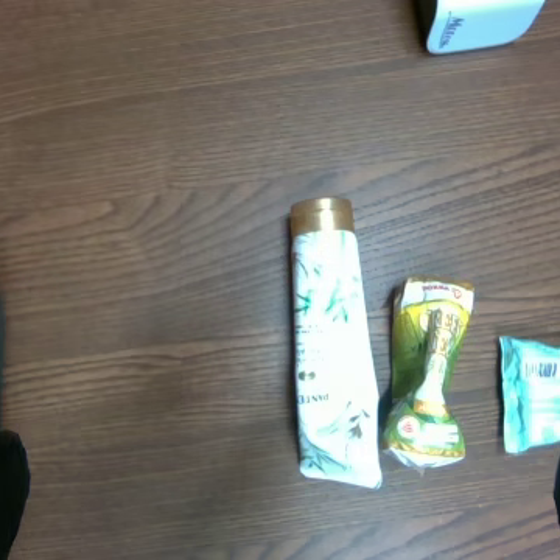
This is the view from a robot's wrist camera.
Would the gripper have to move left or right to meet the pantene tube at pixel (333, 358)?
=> right
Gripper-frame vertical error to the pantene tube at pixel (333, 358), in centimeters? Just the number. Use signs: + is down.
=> 13.6
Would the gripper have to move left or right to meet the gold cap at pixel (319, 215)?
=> right
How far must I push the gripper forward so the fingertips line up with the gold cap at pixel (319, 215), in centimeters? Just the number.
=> 28.8
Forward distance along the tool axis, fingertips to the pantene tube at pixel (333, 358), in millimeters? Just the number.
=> 229
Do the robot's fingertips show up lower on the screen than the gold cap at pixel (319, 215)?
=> yes
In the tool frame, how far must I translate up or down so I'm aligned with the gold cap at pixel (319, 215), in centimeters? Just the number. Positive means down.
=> 4.9
